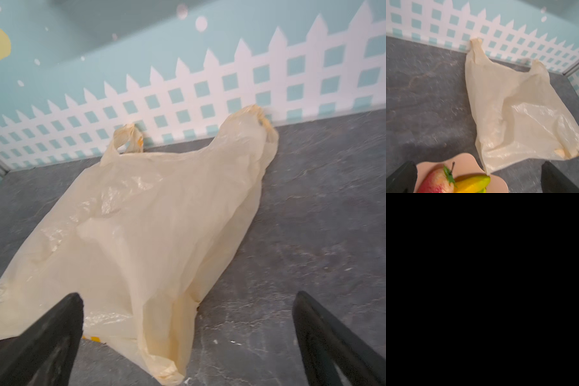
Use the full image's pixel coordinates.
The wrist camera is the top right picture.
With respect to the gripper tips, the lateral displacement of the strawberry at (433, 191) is 6.9 cm to the left.
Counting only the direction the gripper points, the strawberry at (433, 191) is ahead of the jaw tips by 6.6 cm.
